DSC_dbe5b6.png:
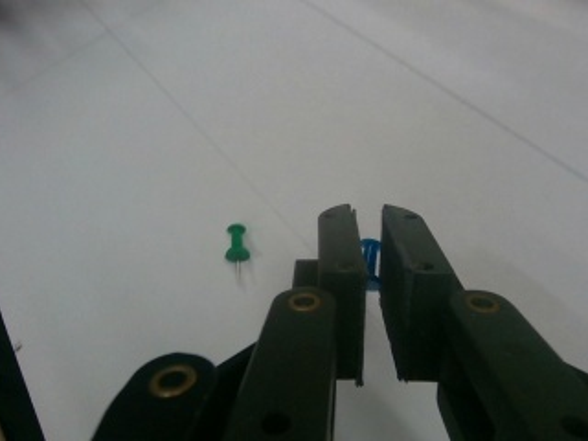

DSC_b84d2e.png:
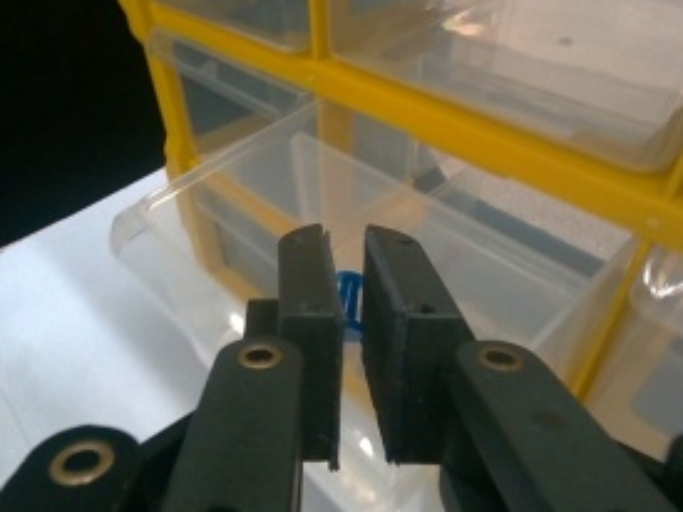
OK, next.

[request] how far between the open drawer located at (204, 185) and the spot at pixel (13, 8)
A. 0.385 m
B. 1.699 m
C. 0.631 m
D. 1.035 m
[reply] D.
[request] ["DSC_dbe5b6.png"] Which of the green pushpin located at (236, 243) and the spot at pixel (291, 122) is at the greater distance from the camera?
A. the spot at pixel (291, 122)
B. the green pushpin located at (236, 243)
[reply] A.
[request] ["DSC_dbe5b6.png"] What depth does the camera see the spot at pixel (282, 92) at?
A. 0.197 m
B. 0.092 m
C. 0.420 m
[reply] A.
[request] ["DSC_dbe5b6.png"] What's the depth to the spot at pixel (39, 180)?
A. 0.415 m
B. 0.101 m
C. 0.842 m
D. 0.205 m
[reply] D.
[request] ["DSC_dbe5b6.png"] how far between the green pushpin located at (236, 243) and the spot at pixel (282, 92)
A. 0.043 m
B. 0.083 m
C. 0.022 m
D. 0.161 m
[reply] B.
